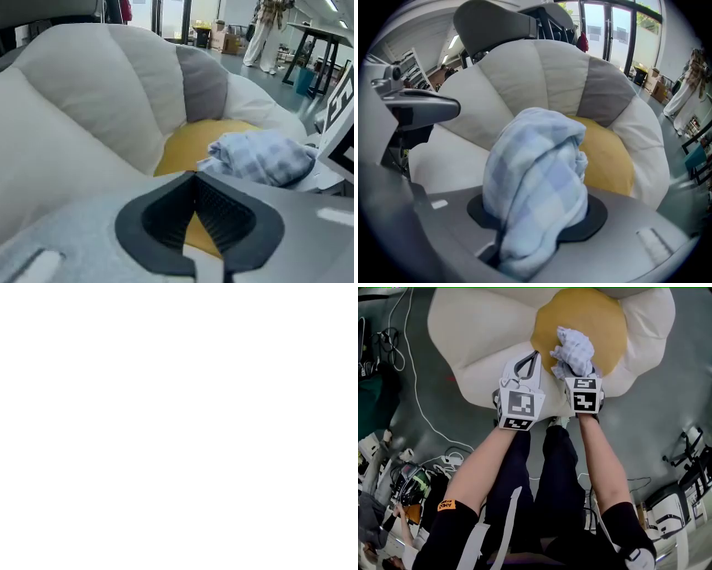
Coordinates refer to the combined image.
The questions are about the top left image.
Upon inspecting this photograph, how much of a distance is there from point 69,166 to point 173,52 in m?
0.435

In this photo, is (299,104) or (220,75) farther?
(299,104)

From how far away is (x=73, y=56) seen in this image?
180mm

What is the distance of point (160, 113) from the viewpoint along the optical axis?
14.14 inches

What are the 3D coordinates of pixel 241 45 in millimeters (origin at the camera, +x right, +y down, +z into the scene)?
(1591, -2316, 2632)

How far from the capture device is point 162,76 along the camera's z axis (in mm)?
348

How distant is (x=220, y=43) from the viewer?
2.476 metres

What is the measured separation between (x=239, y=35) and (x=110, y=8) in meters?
3.248

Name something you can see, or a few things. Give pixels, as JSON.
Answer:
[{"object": "person", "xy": [272, 21]}]

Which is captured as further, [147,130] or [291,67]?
[291,67]

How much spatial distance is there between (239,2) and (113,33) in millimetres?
4193

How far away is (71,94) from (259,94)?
54.3cm

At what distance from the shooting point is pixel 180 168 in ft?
0.982

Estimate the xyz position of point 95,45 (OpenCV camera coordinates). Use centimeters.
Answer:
(-17.1, -18.2, 21.7)

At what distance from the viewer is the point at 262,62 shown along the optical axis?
1653mm

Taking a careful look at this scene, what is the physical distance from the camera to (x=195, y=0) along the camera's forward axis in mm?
2210

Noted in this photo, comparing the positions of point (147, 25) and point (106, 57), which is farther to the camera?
point (147, 25)

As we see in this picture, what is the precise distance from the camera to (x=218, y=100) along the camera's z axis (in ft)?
1.509
